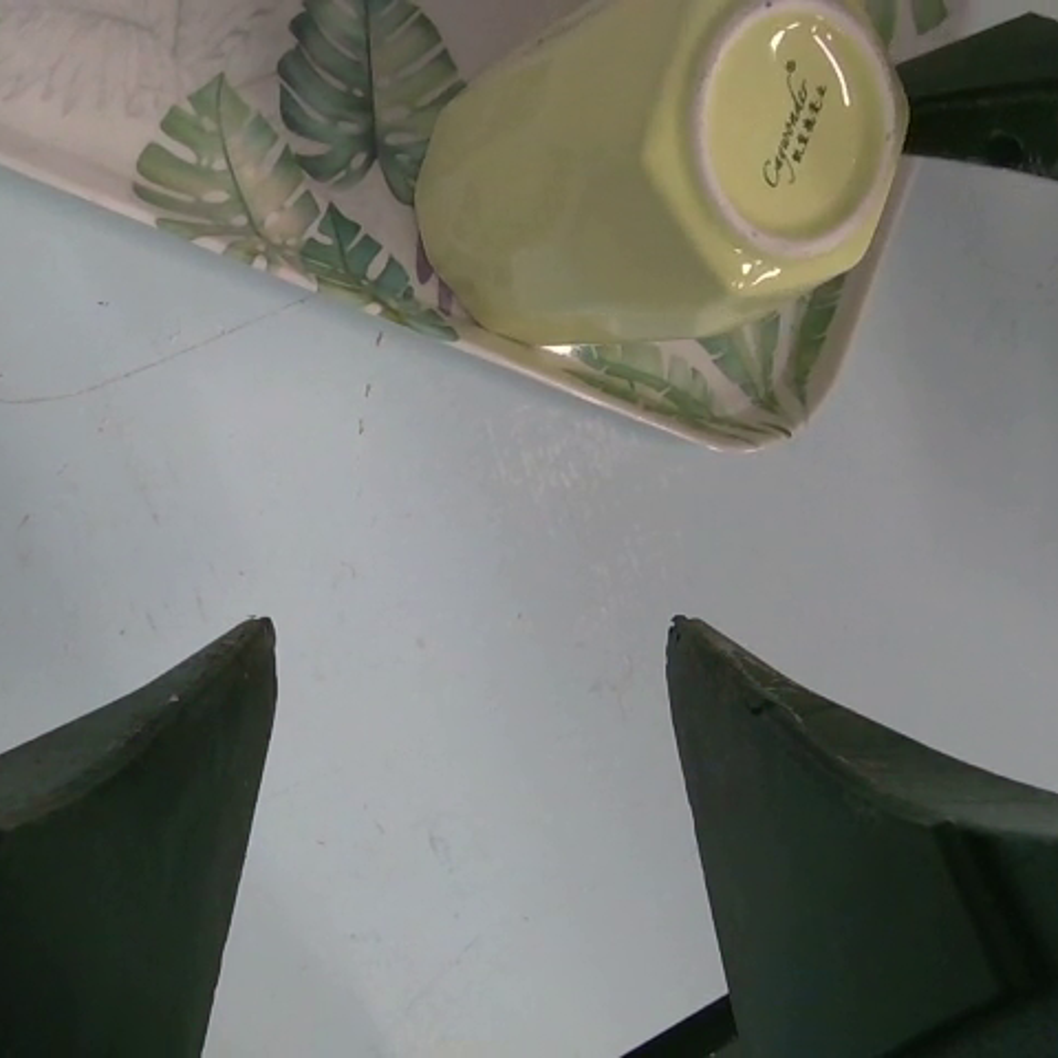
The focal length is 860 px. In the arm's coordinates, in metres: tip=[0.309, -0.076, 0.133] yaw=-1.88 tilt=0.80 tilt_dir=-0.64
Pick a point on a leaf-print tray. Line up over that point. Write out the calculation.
Leaf-print tray: at (250, 126)
Spot straight below the gripper: (349, 541)
Offset right in the image ~ -0.025 m
Offset up in the image ~ 0.116 m
Image right, in the arm's axes = (cos(yaw), sin(yaw)) = (cos(-1.88), sin(-1.88)) = (-0.304, -0.953)
Image up, in the arm's axes = (-sin(yaw), cos(yaw)) = (0.953, -0.304)
Move = offset right * image right + offset up * image up = -0.025 * (-0.304, -0.953) + 0.116 * (0.953, -0.304) = (0.118, -0.011) m
Goal = tip + move = (0.309, -0.076) + (0.118, -0.011) = (0.427, -0.087) m
Distance to move = sqrt(0.118**2 + (-0.011)**2) = 0.119 m
Lined up before the move (within 0.02 m)? 0.119 >= 0.02, so no
